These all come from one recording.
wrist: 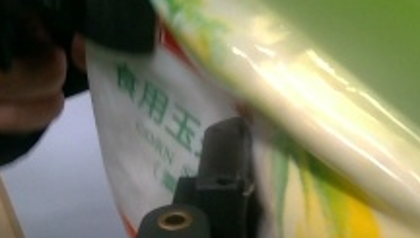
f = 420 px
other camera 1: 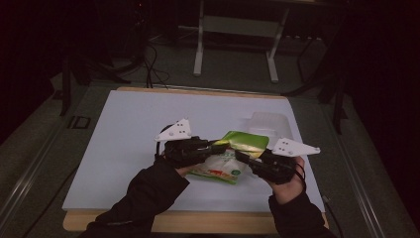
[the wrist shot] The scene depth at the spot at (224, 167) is 3.2in.
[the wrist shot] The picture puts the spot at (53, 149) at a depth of 20.3in.
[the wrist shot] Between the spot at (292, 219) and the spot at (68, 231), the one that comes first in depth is the spot at (292, 219).
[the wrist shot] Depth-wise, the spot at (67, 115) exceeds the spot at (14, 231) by 6.1in.
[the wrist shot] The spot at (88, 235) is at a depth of 15.4in.
